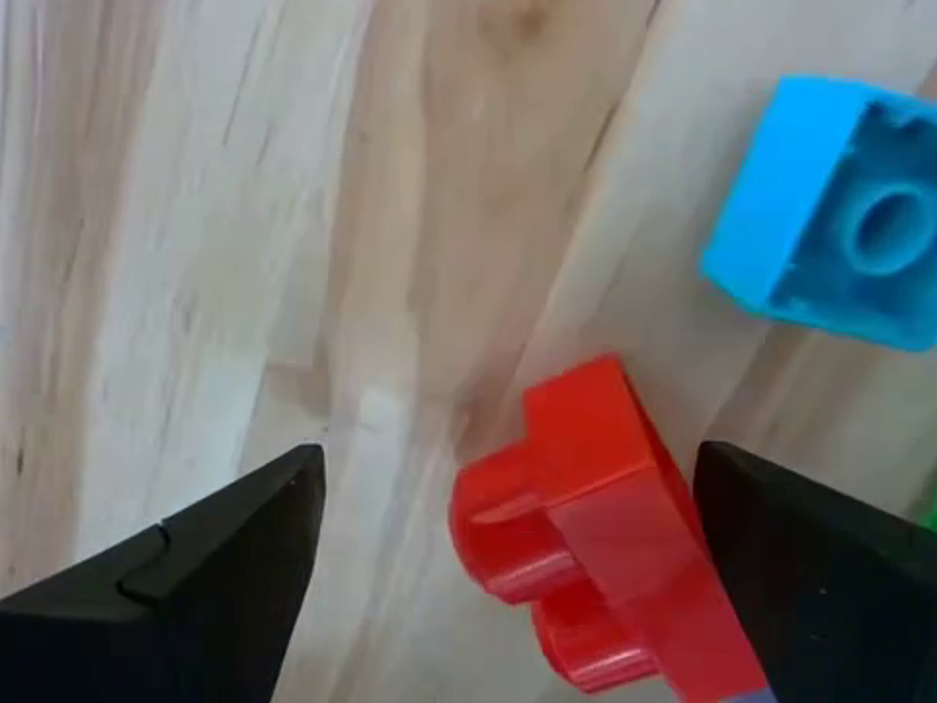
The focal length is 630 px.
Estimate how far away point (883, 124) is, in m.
0.081
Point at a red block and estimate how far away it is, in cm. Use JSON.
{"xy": [572, 508], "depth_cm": 9.2}
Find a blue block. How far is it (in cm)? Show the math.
Location: (889, 184)
Opposite edges: (836, 333), (916, 98)
Apparent size = √((916 − 836)² + (333 − 98)²) = 248 px
True size ≈ 3.2 cm
Distance = focal length × true size ÷ apparent size = 630 × 3.2 ÷ 248 = 8.1 cm
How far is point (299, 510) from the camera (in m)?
0.092
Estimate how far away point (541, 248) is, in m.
0.106
